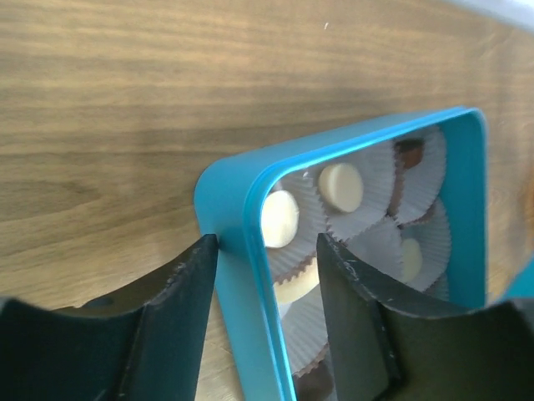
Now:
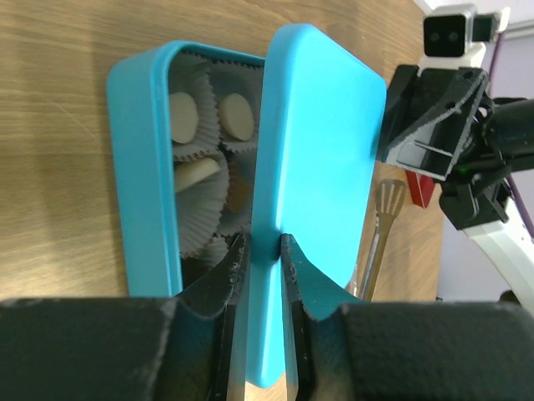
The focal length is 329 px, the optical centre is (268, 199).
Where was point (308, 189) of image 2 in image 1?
out of view
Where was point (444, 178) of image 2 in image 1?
out of view
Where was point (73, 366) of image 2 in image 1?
on the gripper
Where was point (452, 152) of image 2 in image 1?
out of view
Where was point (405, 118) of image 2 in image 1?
out of view
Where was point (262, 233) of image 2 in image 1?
moved
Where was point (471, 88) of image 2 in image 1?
out of view
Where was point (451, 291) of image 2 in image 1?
out of view
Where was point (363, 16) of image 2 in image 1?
[504, 97]
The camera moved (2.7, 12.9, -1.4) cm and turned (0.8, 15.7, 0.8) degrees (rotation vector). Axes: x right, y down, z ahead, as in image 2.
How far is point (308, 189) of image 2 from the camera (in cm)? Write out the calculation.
In image 1: out of view, so can't triangulate
Estimated depth ≈ 17.2 cm
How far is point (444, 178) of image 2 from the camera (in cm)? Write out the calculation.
In image 1: out of view, so can't triangulate
Estimated depth ≈ 29.7 cm
